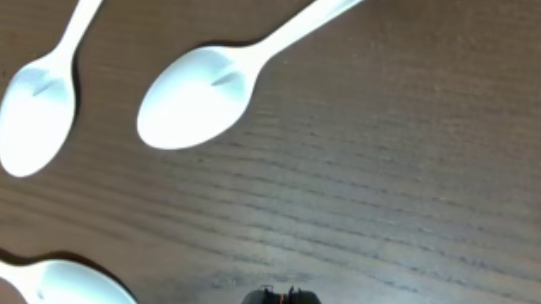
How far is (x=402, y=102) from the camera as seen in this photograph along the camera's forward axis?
233 mm

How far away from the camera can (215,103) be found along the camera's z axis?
9.67 inches

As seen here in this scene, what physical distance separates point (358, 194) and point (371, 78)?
0.051 metres

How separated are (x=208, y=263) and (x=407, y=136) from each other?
0.356 feet

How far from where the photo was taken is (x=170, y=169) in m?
0.258

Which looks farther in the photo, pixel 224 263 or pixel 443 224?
pixel 224 263

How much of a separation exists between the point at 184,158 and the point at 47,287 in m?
0.098

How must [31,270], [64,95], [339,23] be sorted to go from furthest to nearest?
[31,270]
[64,95]
[339,23]

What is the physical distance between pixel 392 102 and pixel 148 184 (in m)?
0.117

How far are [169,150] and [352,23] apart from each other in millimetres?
100

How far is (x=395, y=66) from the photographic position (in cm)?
23.1

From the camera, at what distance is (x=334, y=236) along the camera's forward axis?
0.821 feet

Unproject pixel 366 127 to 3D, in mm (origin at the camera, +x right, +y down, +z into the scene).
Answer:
(41, -10, 238)

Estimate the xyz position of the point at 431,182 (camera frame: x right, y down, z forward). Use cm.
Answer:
(6.9, 1.3, 23.8)

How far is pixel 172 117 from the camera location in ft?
0.825

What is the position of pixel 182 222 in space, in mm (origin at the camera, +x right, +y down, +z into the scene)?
(-41, 32, 262)

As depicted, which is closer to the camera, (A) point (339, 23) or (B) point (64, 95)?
(A) point (339, 23)

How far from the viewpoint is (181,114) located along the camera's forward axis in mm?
250

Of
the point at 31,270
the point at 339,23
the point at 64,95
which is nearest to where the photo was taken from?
the point at 339,23

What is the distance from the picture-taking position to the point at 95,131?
0.261 m

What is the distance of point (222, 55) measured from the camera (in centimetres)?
24.1

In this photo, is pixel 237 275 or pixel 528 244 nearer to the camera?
pixel 528 244

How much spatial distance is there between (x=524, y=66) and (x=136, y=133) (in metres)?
0.170
